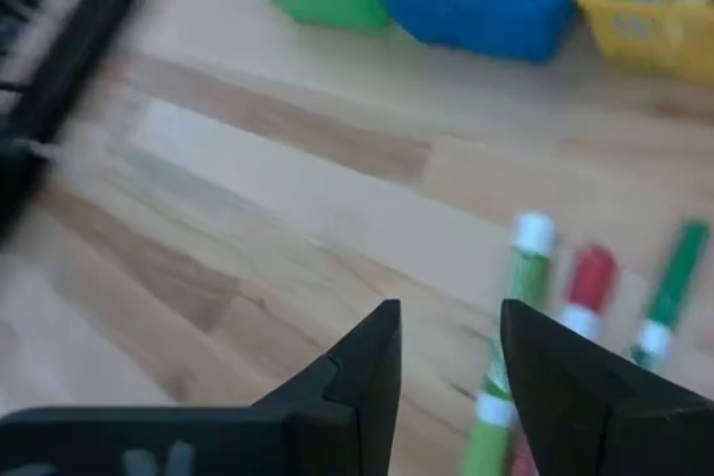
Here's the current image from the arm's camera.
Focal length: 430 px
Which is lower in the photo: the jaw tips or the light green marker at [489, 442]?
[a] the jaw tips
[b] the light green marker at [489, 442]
b
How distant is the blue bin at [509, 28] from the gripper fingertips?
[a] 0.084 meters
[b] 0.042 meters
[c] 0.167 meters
c
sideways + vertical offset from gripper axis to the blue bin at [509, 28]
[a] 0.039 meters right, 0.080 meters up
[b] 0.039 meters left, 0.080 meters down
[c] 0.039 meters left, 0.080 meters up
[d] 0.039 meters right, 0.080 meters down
a
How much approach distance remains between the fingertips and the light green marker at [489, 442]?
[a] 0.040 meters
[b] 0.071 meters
a
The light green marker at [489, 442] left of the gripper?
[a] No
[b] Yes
a
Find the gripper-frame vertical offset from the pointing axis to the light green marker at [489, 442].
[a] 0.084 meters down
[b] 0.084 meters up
a
